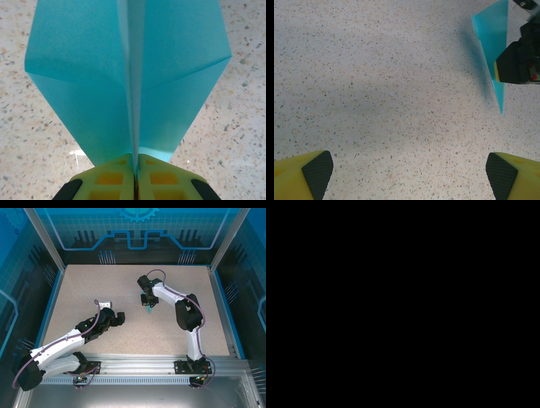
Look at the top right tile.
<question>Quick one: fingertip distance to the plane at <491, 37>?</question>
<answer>Something like 29.0 cm.</answer>
